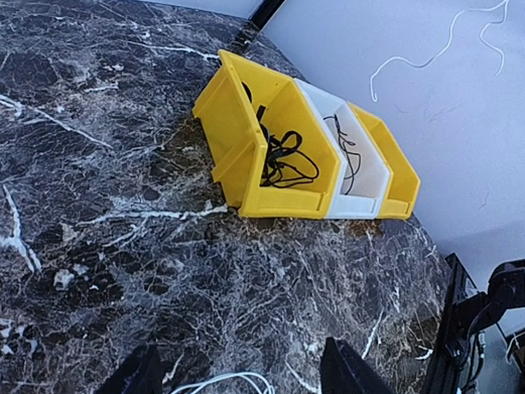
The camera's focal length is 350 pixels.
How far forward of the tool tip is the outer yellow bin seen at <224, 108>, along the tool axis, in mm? 288 millimetres
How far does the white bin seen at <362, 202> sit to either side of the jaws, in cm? Right 15.8 centimetres
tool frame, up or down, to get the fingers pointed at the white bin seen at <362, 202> Down
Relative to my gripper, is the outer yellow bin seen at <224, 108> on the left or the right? Left
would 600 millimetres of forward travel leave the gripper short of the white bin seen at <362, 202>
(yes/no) No
